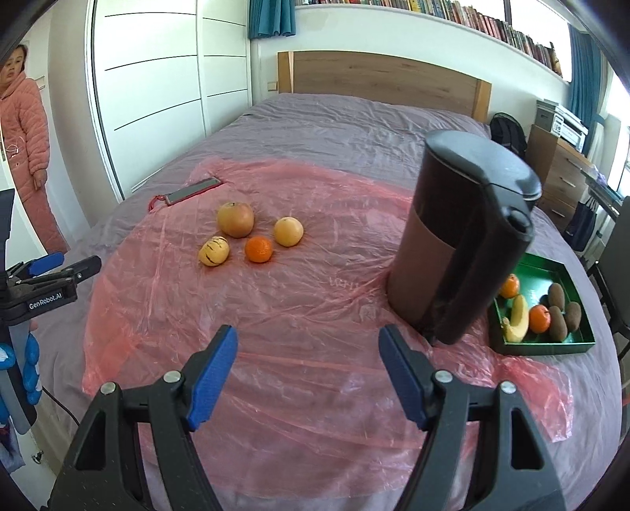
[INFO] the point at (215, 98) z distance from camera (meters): 1.228
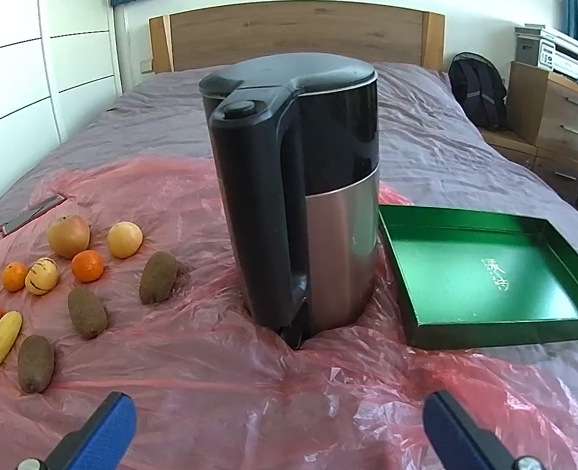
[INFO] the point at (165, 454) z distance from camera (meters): 0.195
